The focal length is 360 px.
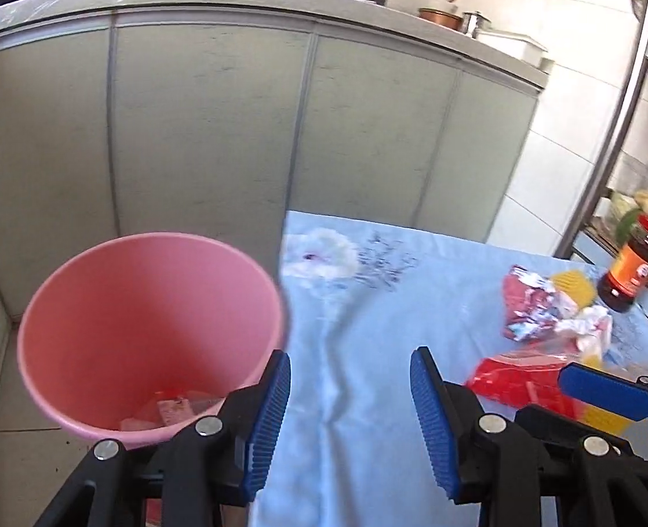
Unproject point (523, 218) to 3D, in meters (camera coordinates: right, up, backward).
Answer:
(0.668, 0.155, -1.069)

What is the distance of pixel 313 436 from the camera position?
197 mm

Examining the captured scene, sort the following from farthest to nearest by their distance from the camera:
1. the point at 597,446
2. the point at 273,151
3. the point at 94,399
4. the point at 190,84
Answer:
the point at 273,151 > the point at 190,84 > the point at 94,399 > the point at 597,446

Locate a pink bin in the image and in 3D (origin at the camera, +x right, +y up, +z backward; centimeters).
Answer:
[146,275], at (-18.5, -1.2, -34.1)

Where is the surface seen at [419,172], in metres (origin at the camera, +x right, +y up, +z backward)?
(0.256, 0.247, -0.925)

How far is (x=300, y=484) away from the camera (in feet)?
0.556

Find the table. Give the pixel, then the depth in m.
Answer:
[355,316], 0.298 m

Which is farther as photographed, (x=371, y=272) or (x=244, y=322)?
(x=371, y=272)

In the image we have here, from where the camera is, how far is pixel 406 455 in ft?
0.655

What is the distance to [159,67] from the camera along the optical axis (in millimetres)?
544

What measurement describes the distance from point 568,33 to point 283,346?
120.3 centimetres

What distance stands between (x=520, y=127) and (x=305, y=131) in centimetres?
71.7

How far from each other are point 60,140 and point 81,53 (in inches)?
6.88

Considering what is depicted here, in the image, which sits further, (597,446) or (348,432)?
(348,432)

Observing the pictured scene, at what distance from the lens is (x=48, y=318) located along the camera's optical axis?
0.791 feet

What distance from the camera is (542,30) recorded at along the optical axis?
826 millimetres

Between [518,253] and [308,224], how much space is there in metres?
0.275

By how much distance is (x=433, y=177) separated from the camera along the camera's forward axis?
0.954 meters

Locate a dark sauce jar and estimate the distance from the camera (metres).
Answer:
(633, 263), 0.340 metres

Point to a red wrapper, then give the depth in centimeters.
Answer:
(517, 385), 22.2 centimeters

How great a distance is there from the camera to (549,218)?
38.28 inches
